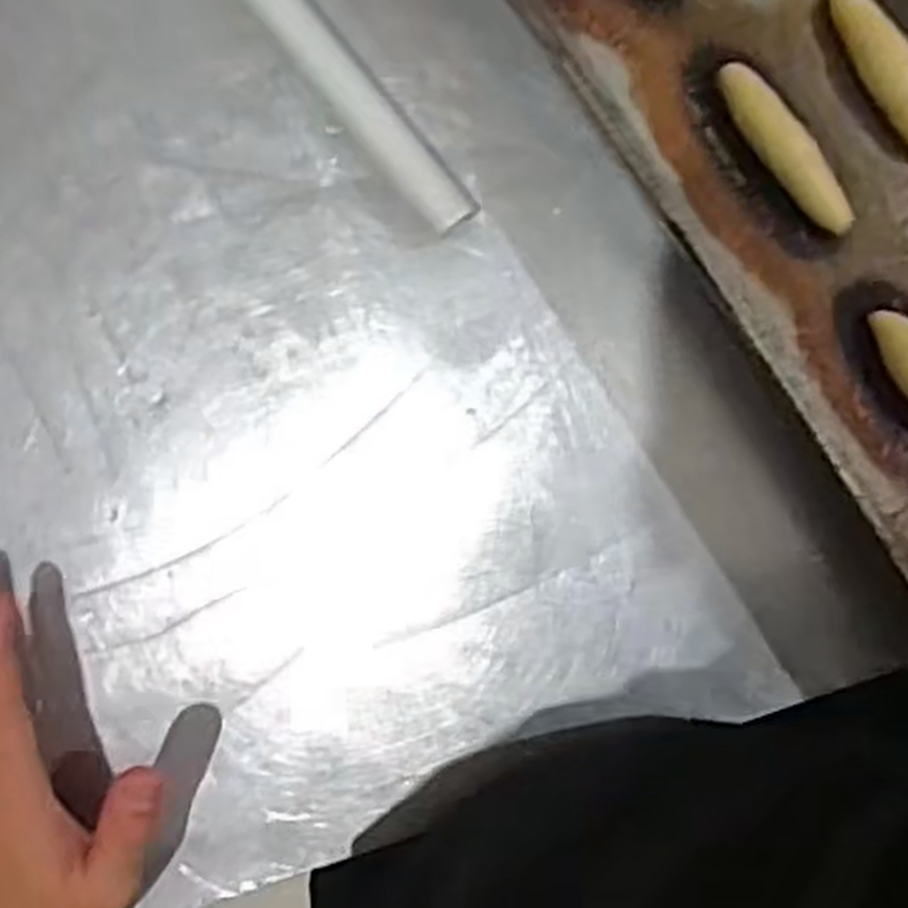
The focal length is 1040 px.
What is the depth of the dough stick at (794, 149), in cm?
40.0
